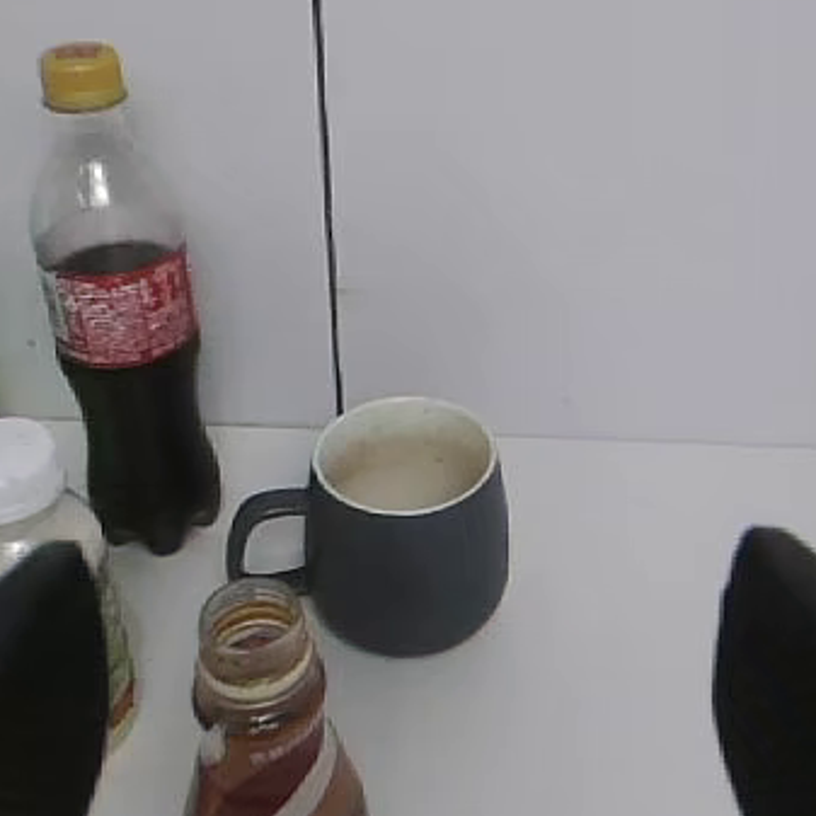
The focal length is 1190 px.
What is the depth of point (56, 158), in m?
0.463
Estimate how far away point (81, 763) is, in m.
0.112
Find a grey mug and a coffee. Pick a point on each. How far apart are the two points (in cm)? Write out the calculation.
Grey mug: at (400, 524), depth ≈ 45.1 cm
Coffee: at (279, 802), depth ≈ 33.0 cm
Difference in the image plane ≈ 6.9 cm
Depth difference = 45.1 - 33.0 = 12.1 cm
Straight-line distance = √(difference in the image plane² + depth difference²) = √(6.9² + 12.1²) = 13.9 cm
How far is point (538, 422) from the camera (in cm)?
61.9
